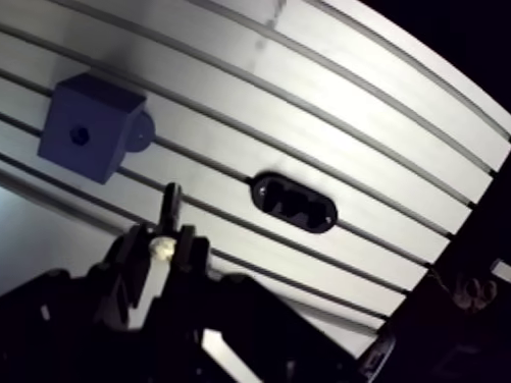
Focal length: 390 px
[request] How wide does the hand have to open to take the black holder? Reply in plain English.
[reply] Around 4 cm, I'd say.
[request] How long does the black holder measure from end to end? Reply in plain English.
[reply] Estimated 11 cm.
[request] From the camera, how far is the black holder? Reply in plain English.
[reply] Somewhere near 42 cm.
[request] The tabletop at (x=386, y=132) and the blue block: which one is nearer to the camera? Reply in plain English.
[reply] It's the blue block.
